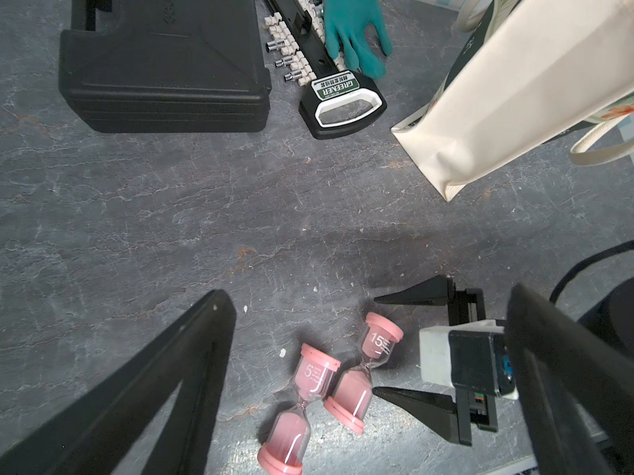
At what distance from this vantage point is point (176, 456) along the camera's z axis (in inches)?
2.76

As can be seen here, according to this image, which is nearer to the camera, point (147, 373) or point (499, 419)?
point (147, 373)

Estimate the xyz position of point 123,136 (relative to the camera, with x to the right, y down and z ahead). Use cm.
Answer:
(-23.7, -11.7, 32.8)

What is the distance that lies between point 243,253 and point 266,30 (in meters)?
0.325

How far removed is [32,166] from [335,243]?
34.9 centimetres

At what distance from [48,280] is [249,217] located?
199 mm

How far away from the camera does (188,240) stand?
1.039 feet

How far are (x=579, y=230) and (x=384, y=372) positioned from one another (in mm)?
426

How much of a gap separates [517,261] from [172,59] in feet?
1.742

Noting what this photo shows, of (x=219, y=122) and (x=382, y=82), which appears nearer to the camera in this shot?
(x=219, y=122)

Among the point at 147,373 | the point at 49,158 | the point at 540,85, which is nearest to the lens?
the point at 147,373

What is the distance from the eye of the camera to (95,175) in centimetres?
30.6

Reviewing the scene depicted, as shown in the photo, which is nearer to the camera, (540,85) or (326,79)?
(540,85)

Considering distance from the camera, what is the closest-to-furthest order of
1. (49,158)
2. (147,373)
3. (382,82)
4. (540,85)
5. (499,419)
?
(147,373) < (540,85) < (49,158) < (499,419) < (382,82)

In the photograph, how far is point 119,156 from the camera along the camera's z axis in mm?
321

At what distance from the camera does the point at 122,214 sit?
303mm

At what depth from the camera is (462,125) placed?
0.311m

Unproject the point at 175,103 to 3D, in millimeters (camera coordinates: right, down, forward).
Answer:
(-156, -140, 295)

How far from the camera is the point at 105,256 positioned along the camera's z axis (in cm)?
28.2

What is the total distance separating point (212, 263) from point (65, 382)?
151mm

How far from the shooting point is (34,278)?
25.5cm

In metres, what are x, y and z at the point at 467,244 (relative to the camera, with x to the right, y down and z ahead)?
(0.229, 0.010, 0.398)

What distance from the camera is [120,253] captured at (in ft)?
0.944
